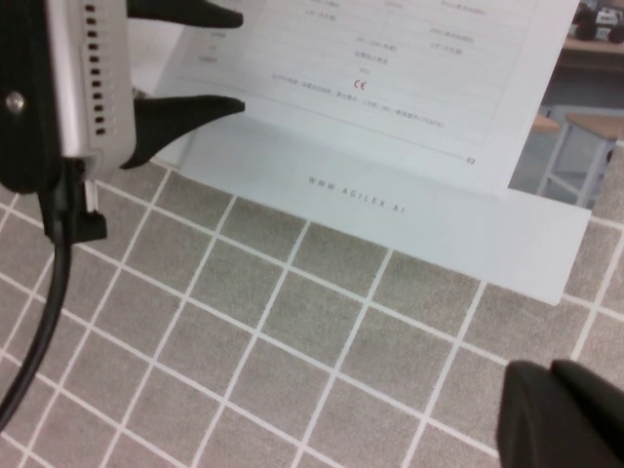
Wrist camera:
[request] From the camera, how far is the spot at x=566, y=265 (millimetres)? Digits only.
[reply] 271
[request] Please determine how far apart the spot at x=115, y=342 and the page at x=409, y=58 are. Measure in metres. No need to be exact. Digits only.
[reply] 0.23
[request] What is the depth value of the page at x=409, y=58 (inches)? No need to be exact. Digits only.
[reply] 12
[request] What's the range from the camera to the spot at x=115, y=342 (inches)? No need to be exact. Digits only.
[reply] 13
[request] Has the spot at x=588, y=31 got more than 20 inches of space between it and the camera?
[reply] No
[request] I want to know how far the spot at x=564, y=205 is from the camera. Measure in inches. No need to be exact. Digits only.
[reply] 11
